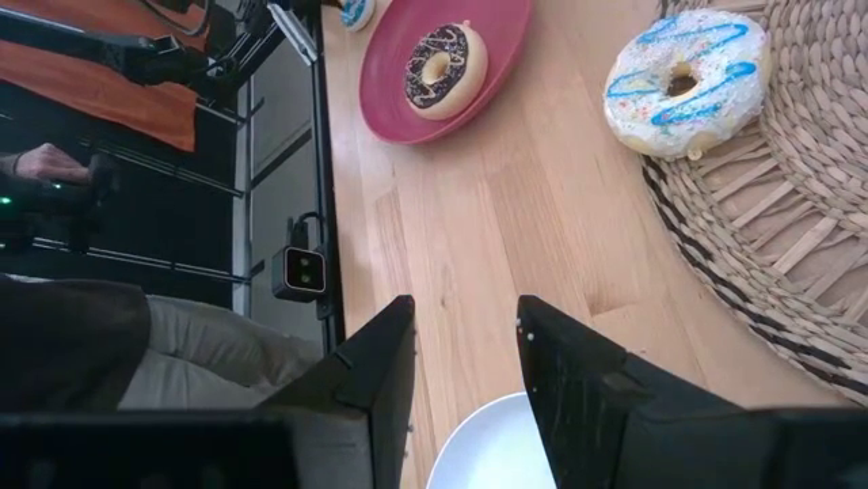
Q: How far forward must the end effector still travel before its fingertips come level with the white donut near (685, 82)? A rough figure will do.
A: Around 166mm
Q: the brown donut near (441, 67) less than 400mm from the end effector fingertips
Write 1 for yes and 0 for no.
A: 1
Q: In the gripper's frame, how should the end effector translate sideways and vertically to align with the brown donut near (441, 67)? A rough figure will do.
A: Left: 4mm, then up: 64mm
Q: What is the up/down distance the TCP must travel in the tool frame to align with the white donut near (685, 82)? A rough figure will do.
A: Up: 54mm
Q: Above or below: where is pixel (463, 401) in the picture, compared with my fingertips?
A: Below
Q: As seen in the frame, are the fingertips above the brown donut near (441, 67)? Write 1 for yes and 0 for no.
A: 0
